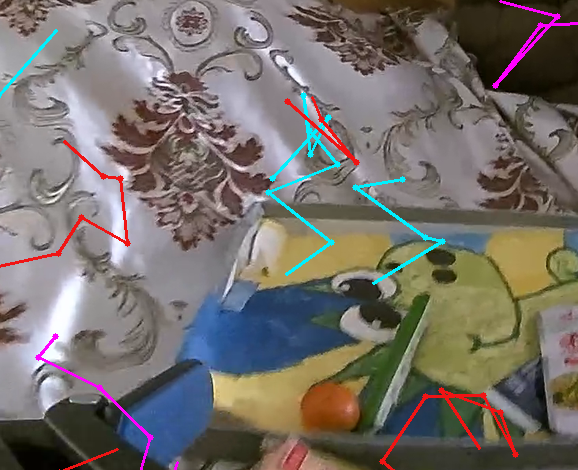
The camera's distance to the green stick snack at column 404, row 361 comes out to 368 mm.
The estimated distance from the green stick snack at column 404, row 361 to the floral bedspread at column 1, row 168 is 379 mm.
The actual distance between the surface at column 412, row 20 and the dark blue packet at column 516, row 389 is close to 703 mm.
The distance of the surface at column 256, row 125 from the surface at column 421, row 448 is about 380 mm.
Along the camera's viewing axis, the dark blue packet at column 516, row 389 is 350 mm out.
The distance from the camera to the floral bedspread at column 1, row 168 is 483 mm.
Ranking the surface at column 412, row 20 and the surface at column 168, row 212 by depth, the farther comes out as the surface at column 412, row 20.
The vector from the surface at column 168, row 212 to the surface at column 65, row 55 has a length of 220 mm.
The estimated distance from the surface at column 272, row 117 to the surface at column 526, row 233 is 273 mm.
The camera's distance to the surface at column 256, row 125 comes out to 582 mm.
